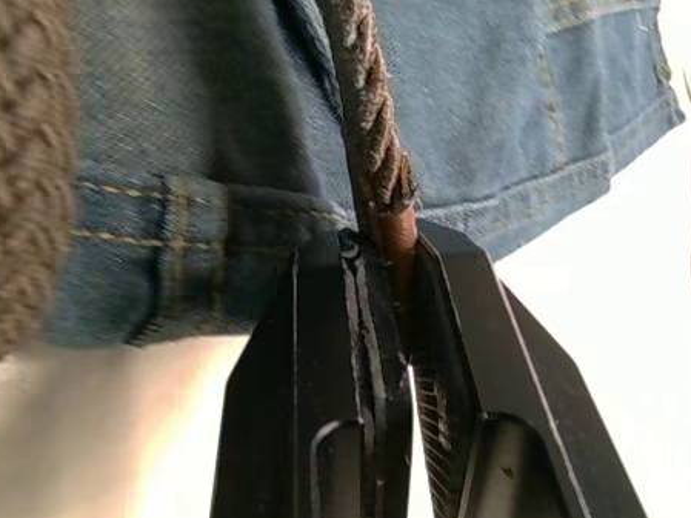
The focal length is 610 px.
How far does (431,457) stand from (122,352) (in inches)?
1.96

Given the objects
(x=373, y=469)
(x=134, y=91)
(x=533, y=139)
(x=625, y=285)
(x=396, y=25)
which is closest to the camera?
(x=373, y=469)

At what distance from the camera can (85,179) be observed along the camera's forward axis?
83mm

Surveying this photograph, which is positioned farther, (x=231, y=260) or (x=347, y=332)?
(x=231, y=260)

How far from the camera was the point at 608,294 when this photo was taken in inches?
11.43

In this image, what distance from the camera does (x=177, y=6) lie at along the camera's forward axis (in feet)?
0.33

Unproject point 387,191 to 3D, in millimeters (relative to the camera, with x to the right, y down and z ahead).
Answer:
(6, -9, 85)

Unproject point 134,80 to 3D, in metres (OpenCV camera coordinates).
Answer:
(-0.032, -0.027, 0.093)

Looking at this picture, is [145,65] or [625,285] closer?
[145,65]

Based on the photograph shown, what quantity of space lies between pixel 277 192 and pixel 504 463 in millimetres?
64

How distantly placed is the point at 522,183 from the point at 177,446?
15.1 cm

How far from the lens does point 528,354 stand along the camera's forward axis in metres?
0.07

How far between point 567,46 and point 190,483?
232 mm

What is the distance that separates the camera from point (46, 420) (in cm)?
8.7

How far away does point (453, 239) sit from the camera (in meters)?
0.09

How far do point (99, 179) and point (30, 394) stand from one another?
3.2 centimetres

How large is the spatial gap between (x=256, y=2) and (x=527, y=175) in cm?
13.0

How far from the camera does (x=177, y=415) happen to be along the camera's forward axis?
0.10 m

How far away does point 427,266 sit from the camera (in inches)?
3.17

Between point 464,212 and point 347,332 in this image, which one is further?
point 464,212

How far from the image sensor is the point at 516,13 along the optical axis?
218mm

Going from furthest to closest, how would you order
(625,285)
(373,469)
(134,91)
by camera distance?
(625,285), (134,91), (373,469)

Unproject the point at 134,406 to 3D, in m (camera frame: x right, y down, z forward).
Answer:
(-0.033, 0.023, 0.095)
